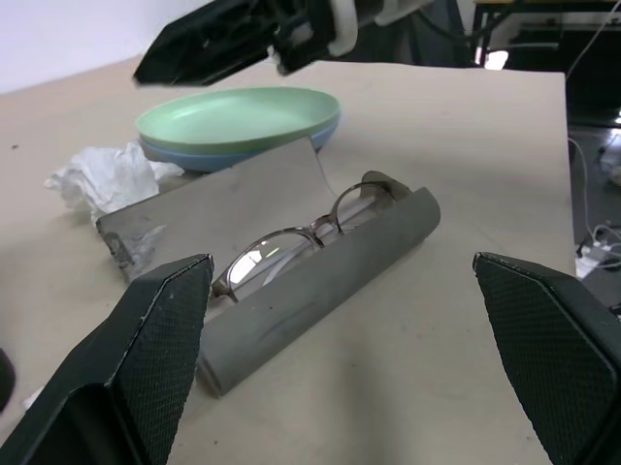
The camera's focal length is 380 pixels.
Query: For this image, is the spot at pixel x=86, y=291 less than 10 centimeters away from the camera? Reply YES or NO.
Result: NO
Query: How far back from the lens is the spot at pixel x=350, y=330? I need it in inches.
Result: I'd say 7.3 inches.
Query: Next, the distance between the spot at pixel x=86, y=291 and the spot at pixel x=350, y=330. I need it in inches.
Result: About 6.0 inches.
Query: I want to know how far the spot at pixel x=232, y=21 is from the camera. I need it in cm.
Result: Roughly 20.3 centimeters from the viewpoint.
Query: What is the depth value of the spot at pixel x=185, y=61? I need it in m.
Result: The camera is 0.210 meters from the spot at pixel x=185, y=61.
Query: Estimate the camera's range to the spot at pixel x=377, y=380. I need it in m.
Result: About 0.162 meters from the camera.
